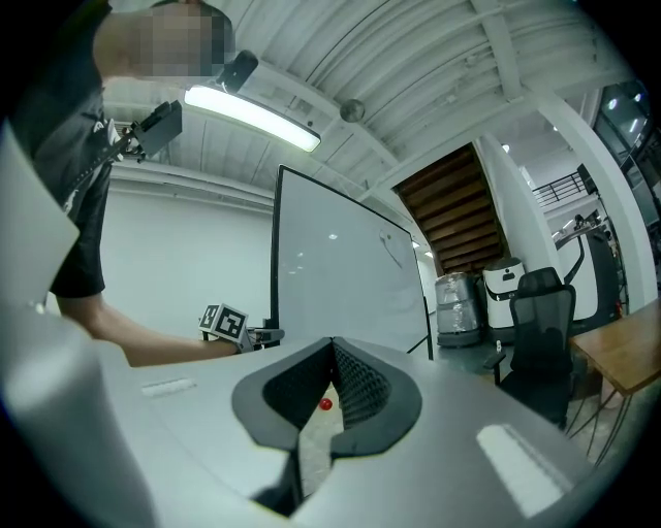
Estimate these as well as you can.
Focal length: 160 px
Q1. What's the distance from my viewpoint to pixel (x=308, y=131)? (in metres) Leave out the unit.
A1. 1.063

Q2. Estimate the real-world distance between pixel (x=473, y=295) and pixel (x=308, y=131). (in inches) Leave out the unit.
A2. 105.8

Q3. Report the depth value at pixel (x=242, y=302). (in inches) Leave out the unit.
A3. 66.5

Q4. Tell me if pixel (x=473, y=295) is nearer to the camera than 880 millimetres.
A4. No.

